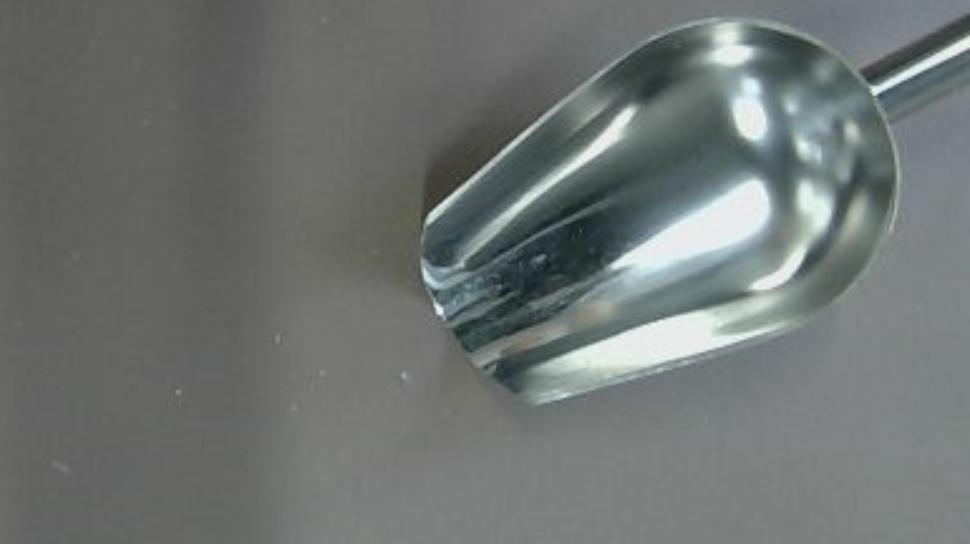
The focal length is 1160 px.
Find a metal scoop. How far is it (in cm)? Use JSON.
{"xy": [704, 195], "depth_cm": 35.9}
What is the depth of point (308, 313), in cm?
38.5
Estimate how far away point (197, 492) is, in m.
0.389
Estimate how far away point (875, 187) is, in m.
0.343
